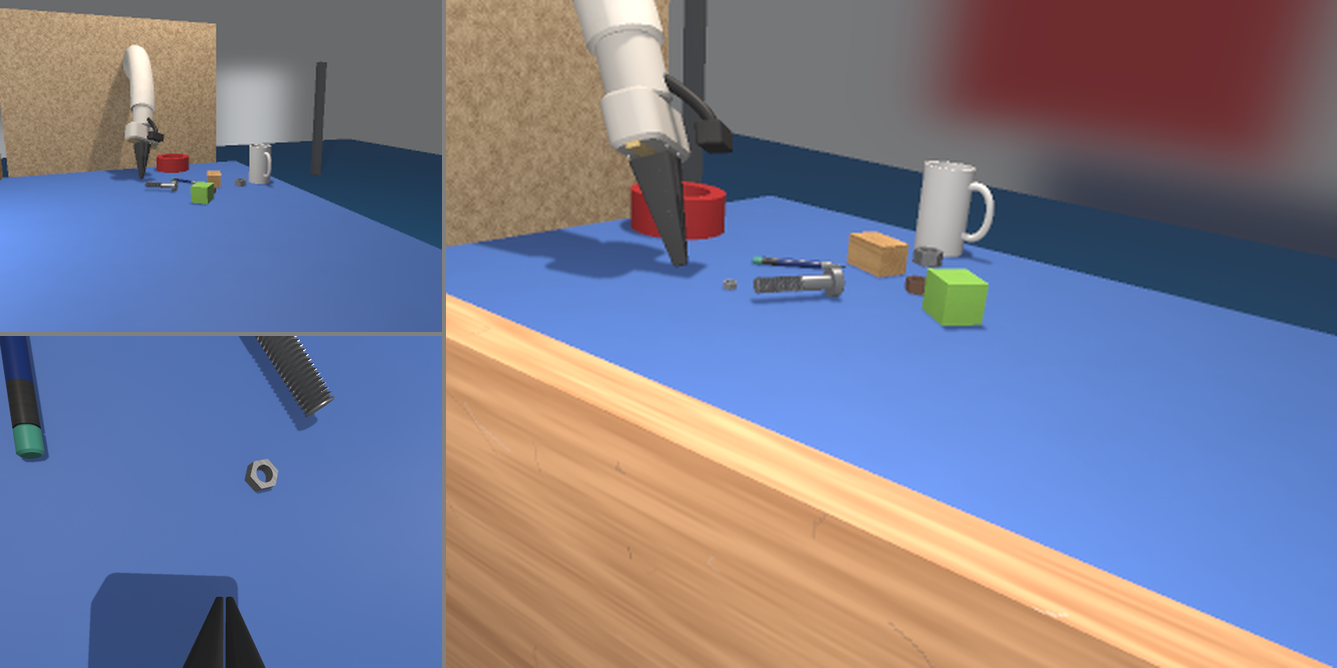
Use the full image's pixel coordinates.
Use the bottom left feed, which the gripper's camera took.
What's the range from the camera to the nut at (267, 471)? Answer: roughly 14.0 centimetres
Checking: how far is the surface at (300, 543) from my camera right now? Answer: roughly 14.2 centimetres
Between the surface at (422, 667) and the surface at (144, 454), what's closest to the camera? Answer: the surface at (144, 454)
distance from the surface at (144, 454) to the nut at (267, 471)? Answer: roughly 5.6 centimetres
